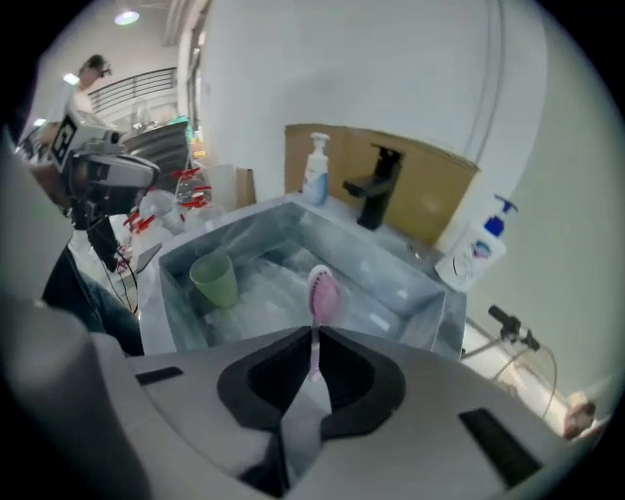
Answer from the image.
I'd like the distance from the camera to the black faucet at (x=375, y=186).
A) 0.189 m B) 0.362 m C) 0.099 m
A
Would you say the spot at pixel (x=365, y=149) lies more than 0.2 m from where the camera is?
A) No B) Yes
B
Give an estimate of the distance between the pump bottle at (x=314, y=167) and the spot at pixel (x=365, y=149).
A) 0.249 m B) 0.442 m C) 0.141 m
C
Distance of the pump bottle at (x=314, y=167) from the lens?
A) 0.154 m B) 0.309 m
B
